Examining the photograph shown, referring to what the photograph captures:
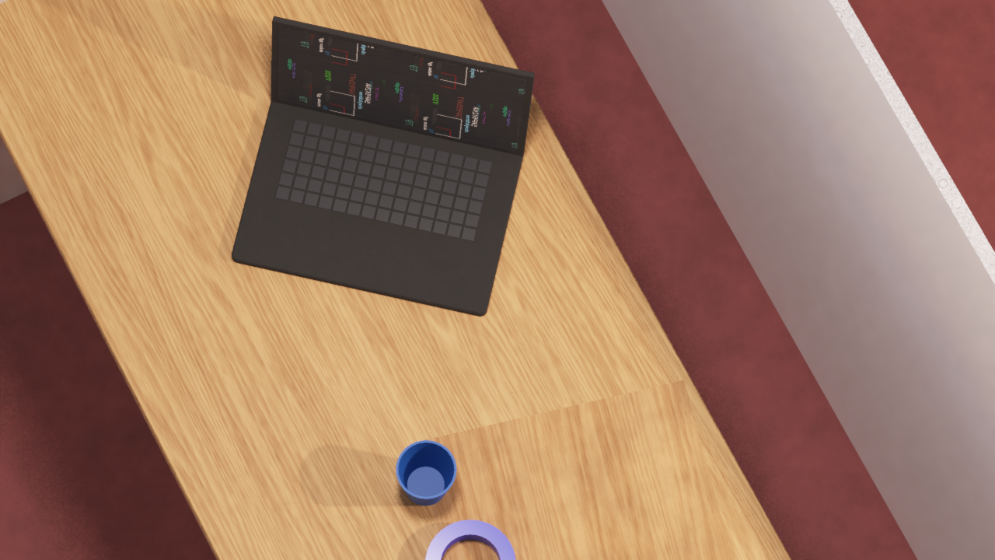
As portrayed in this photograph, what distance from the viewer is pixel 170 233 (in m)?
5.183

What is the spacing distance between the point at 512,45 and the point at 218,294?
1.026 m

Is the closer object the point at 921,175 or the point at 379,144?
the point at 921,175

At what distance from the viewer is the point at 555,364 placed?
5.141 meters

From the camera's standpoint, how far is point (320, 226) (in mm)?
5179

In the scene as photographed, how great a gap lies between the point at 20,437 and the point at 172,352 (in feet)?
2.493

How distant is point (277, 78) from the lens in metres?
5.175

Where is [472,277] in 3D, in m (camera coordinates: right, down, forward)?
(-0.033, -0.004, 5.162)

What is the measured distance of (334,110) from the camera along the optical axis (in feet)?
17.106

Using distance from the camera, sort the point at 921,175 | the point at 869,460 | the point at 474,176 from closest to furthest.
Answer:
the point at 921,175
the point at 474,176
the point at 869,460

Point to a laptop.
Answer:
(385, 167)

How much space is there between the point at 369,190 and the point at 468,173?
13.1cm

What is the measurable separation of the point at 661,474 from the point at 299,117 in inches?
26.24

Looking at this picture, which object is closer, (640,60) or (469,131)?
(469,131)

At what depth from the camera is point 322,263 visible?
5.163 metres

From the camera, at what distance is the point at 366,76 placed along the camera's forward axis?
16.794 ft

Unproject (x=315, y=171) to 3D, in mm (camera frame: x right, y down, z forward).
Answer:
(-237, -141, 5201)

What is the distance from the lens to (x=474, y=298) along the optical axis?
5.154 metres
